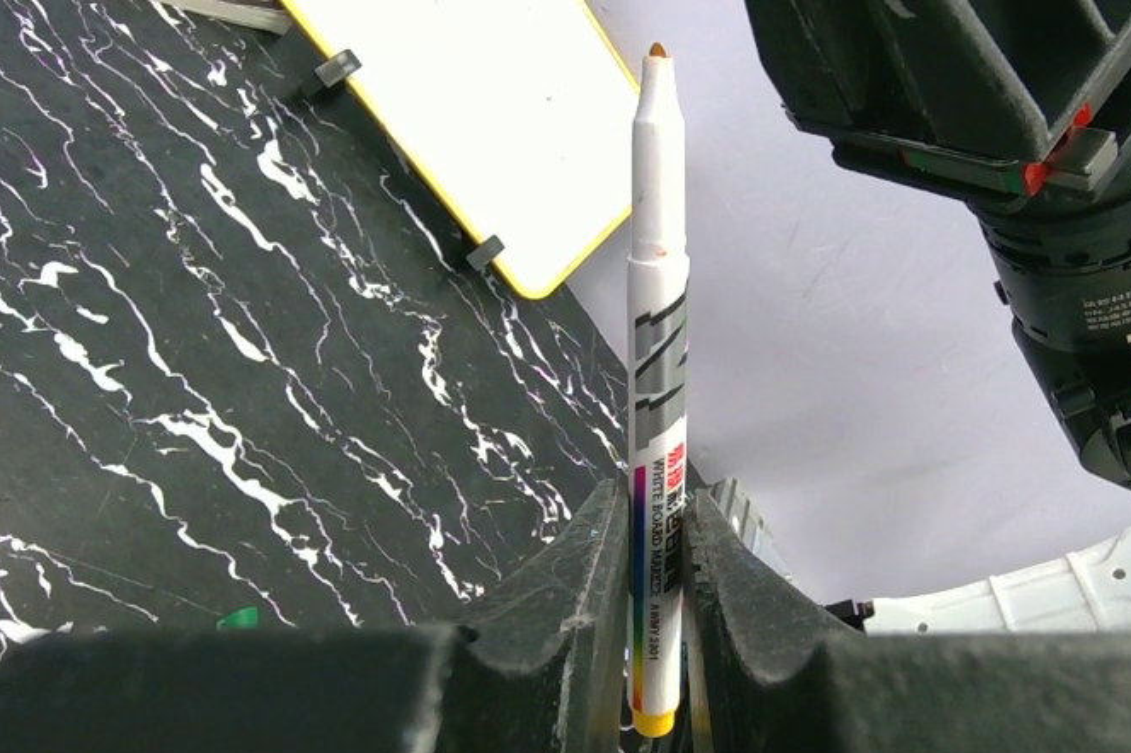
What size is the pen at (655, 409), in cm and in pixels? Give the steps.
Real size ≈ 12.3 cm
Edge pixels: (651, 736), (661, 46)
Apparent size = √((661 - 651)² + (736 - 46)²) = 690 px
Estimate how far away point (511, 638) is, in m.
0.076
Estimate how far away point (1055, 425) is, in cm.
70.4
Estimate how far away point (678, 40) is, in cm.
61.4
